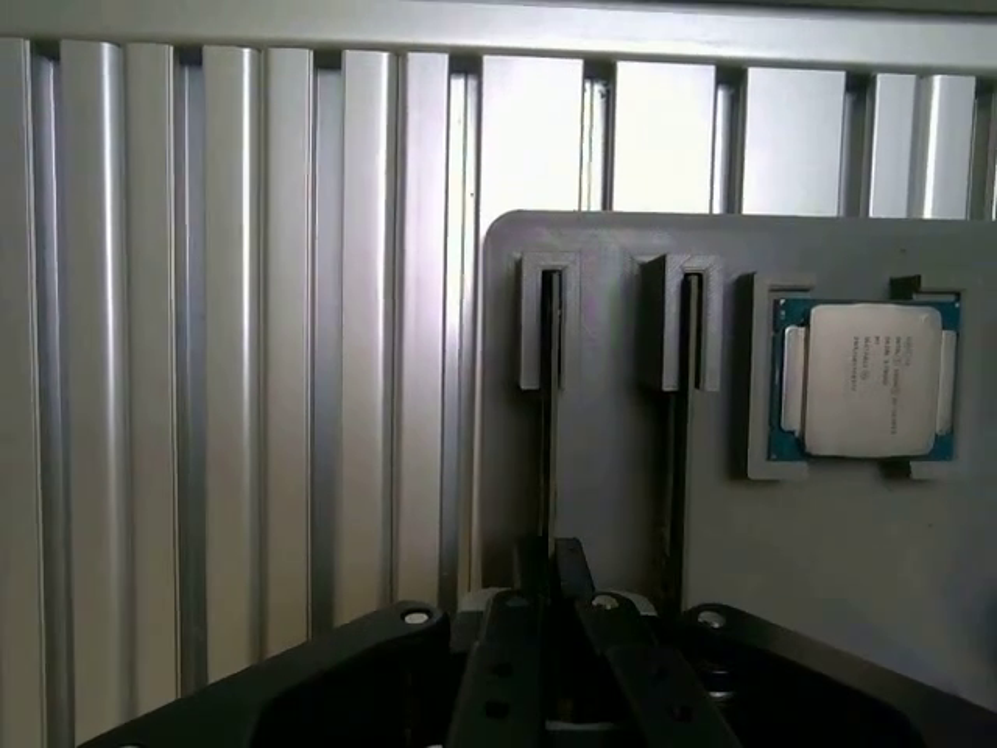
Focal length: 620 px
distance from camera to the square processor chip (inches):
6.5
gripper opening for the square processor chip (inches):
2.0
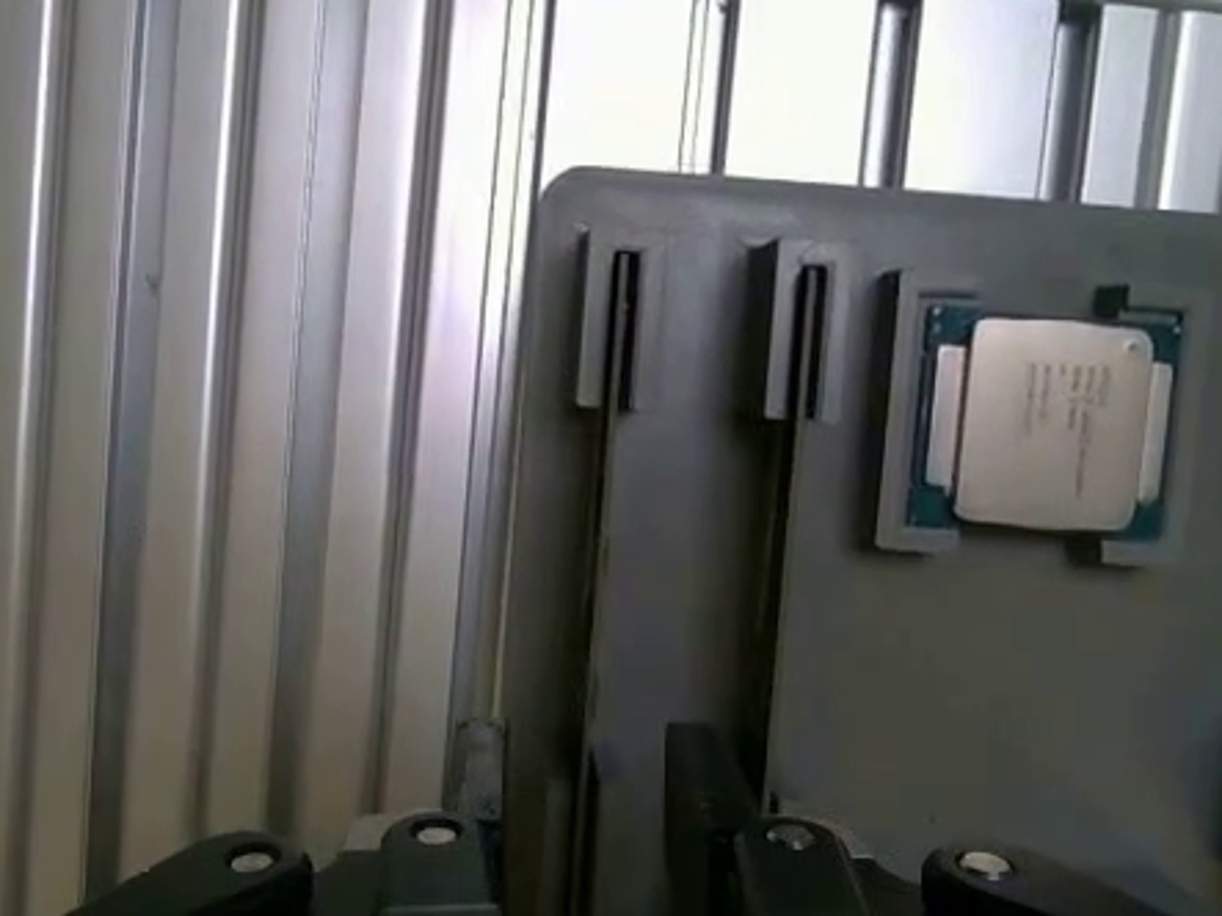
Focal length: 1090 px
distance from camera to the processor chip @ x=1057, y=390 (inches):
8.6
gripper opening for the processor chip @ x=1057, y=390 (inches):
1.5
